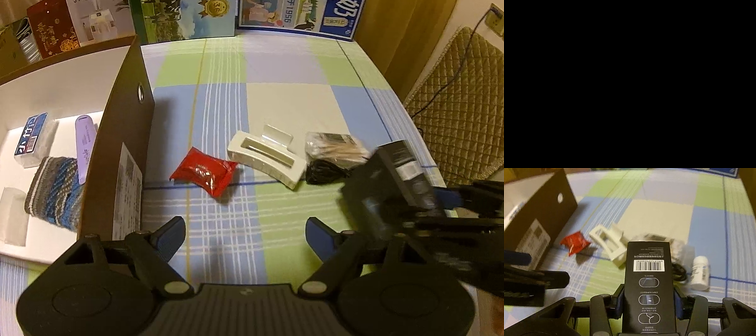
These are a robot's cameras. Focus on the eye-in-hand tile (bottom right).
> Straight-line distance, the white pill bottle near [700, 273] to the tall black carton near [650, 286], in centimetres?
12.9 centimetres
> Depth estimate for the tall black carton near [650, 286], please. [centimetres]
12.2 centimetres
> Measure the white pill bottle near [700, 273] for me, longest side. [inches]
2.1 inches
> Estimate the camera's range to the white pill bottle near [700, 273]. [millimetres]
227 millimetres
